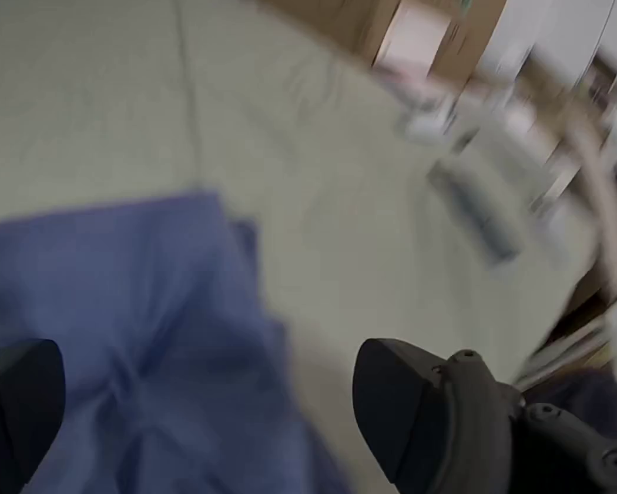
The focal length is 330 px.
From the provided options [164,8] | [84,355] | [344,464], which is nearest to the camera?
[84,355]

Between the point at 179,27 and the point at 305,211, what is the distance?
0.44 metres

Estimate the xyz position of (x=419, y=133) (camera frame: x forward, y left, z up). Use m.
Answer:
(0.512, -0.188, 0.172)

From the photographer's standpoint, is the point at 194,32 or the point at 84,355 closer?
the point at 84,355

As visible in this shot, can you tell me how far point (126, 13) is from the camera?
1.451ft

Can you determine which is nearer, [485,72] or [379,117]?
[379,117]

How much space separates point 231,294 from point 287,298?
0.05 meters

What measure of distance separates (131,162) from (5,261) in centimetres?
13.3

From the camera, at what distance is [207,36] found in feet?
1.54

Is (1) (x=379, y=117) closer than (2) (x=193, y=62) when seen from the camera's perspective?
No

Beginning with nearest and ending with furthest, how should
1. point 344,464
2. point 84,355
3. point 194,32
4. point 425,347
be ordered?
point 84,355 < point 344,464 < point 425,347 < point 194,32

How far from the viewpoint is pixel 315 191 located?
309mm

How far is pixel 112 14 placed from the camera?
425 mm

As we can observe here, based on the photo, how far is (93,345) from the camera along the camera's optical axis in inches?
5.73

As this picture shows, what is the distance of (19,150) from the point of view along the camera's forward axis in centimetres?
19.1

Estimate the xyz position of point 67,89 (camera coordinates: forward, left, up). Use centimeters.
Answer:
(25.8, 24.6, 16.5)

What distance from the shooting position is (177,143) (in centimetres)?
27.2

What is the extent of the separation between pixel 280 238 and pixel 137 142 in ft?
0.49

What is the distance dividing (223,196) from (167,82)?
7.55 inches

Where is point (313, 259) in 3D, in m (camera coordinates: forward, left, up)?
(0.258, -0.004, -0.009)

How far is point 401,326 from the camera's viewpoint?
0.26 metres

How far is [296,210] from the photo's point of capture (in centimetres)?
28.2

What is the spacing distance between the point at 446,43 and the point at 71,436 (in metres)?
1.00
